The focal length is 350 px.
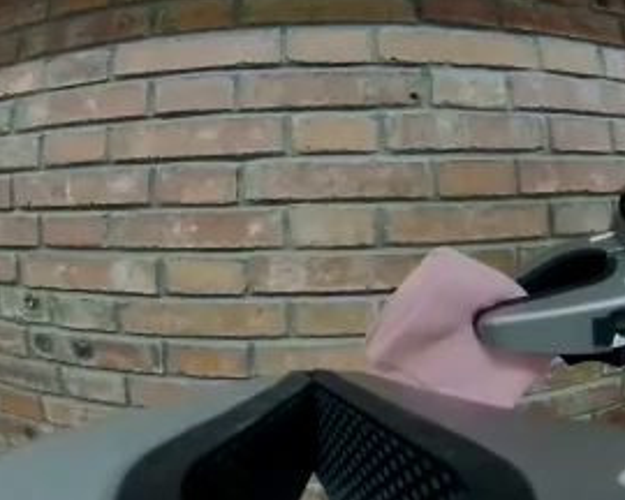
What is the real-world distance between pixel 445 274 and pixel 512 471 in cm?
14.1

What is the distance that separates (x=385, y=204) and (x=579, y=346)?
11.77 inches

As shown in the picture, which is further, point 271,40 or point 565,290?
point 271,40

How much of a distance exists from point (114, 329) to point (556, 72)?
732 mm

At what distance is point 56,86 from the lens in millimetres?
402

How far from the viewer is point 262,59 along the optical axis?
401mm

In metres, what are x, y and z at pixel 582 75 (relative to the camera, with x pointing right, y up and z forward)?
(0.404, 0.246, 0.405)

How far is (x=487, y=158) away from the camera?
1.390ft

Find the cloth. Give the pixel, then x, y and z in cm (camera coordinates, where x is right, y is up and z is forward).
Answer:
(443, 332), at (7.7, -4.9, 20.0)

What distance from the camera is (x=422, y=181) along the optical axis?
16.78 inches

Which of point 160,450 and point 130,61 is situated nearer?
point 160,450

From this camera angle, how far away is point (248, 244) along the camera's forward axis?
1.433 feet

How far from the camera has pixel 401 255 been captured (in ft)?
1.444

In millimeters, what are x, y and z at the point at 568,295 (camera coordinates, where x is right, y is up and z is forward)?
(142, -28, 172)

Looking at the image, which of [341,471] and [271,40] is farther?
[271,40]

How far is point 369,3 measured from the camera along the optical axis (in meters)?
0.389

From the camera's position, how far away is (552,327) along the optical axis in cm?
16.7

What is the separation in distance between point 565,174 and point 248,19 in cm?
48.6
